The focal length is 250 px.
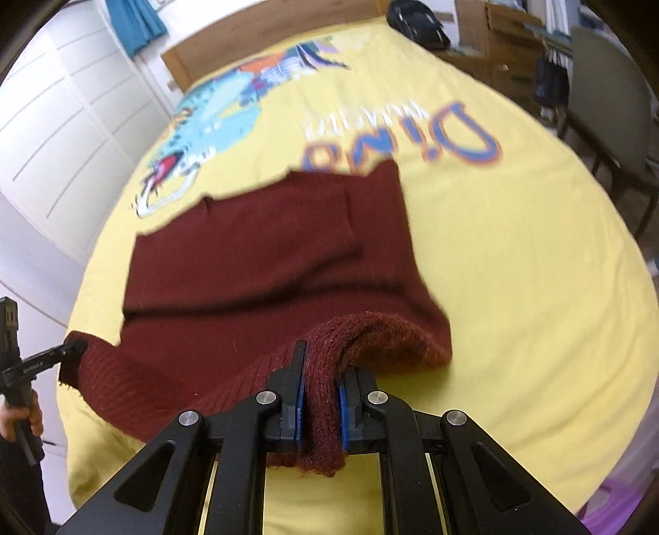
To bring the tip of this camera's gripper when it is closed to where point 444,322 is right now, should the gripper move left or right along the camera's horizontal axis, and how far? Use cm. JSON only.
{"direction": "right", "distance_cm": 11.6}

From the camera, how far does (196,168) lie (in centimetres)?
57.4

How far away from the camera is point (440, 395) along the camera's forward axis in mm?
203

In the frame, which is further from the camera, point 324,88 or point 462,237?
point 324,88

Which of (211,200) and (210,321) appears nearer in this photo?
(210,321)

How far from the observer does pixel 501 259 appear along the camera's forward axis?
244mm

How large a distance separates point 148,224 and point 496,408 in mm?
753

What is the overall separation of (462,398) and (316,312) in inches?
6.88

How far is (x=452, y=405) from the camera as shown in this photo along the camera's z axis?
0.641 ft

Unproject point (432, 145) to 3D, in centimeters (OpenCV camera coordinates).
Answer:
(18.1, -22.9, 35.8)

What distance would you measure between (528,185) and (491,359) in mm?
274

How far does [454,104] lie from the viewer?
0.425 meters

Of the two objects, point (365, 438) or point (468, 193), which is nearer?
point (365, 438)

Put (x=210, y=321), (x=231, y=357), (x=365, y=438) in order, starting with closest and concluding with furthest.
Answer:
(x=365, y=438) → (x=231, y=357) → (x=210, y=321)

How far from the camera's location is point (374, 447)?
0.065 metres

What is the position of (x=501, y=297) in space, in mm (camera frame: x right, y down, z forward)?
(190, 17, 226)

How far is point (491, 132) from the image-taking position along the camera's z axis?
0.347 m

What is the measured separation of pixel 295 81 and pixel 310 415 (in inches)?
42.44

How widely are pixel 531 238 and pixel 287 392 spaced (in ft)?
1.088

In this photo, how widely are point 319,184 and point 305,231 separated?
0.087m

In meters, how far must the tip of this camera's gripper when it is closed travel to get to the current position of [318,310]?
0.141

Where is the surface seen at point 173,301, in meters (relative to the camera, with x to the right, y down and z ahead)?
(-0.224, 0.030, 0.329)

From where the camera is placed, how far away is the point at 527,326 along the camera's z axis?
20.2 centimetres

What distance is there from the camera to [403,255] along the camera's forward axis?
26.4cm

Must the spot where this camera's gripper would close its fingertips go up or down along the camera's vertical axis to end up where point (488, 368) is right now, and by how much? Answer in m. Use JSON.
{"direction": "down", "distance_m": 0.048}

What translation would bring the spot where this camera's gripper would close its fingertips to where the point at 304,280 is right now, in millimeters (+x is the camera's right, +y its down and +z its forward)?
(-24, -38, 157)

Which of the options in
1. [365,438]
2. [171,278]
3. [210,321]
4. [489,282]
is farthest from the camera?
[171,278]
